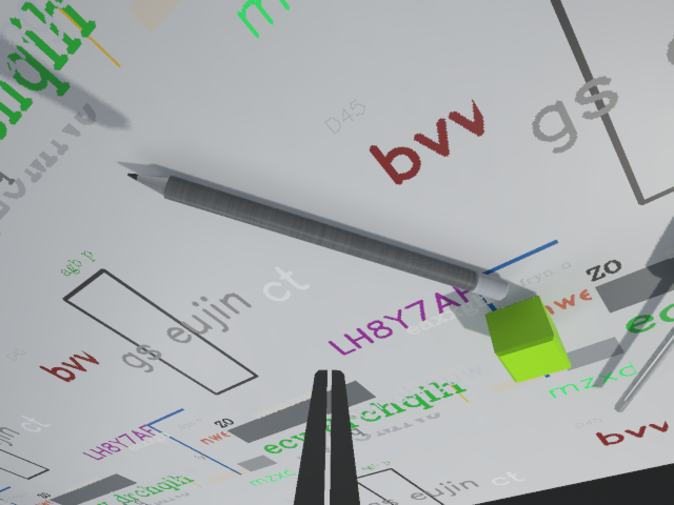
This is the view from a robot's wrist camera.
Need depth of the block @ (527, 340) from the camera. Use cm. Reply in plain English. Roughly 17.3 centimeters from the viewpoint.
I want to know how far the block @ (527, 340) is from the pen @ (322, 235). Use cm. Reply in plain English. Approximately 8.9 centimeters.
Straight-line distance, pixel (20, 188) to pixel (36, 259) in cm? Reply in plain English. ~3.7 centimeters
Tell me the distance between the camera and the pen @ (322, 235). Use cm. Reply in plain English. Depth: 16.2 centimeters.
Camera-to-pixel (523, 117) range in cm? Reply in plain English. Its depth is about 13.7 centimeters.
